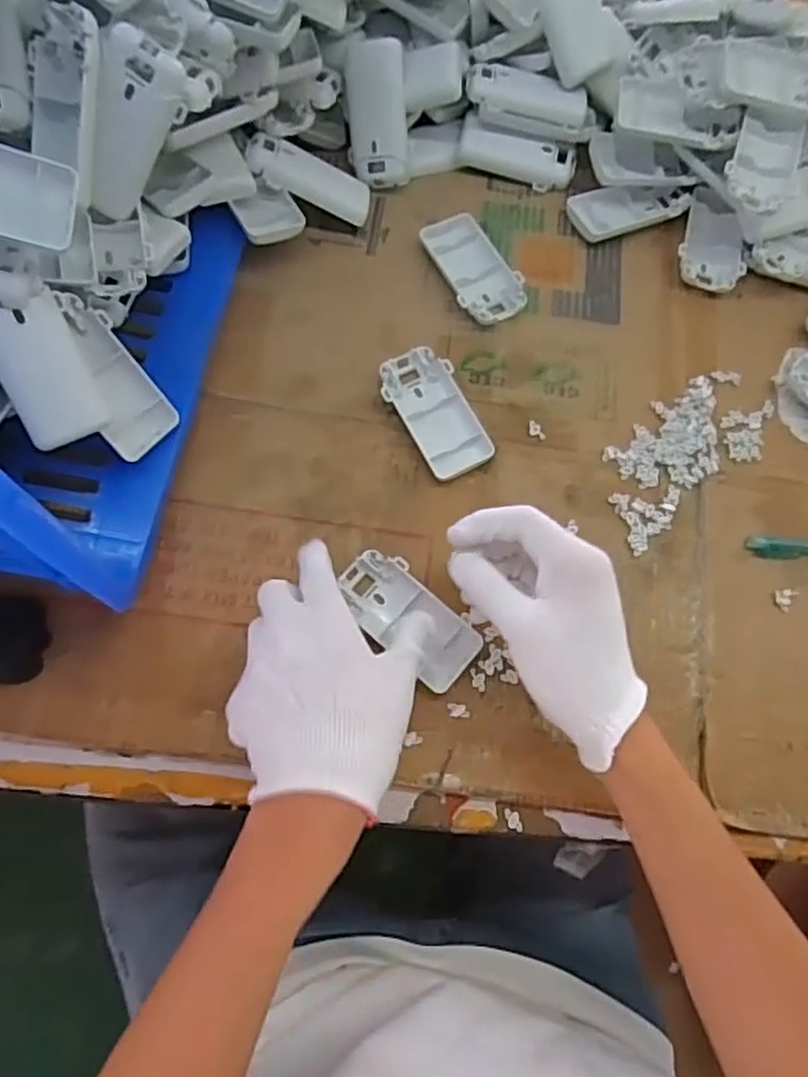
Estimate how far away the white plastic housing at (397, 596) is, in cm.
43.8
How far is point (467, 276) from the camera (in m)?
0.521
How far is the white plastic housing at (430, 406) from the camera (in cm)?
48.7
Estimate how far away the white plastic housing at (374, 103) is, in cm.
53.1
